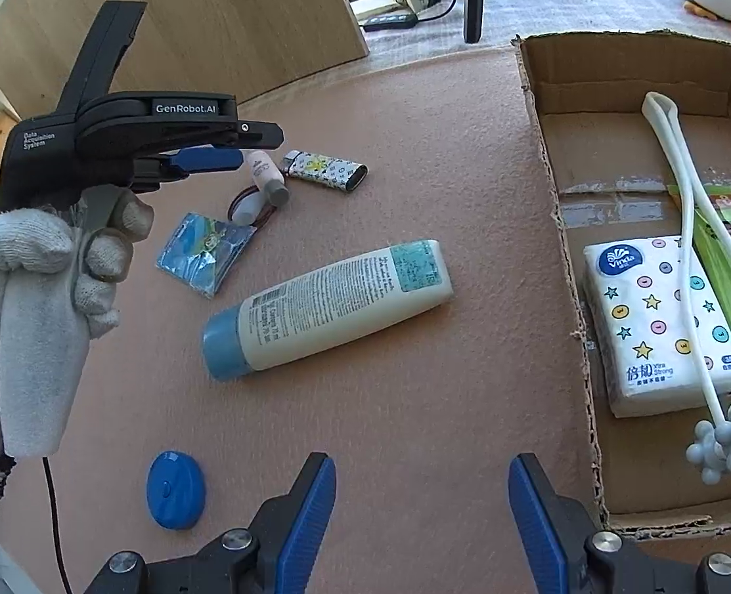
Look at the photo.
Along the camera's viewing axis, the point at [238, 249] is 11.3 in out.
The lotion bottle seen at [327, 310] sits 7.9 in from the camera.
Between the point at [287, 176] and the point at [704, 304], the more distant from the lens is the point at [287, 176].
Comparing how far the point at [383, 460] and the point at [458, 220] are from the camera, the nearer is the point at [383, 460].
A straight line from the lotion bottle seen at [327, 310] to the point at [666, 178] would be 8.1 in long.
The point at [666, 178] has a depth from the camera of 7.0 in.
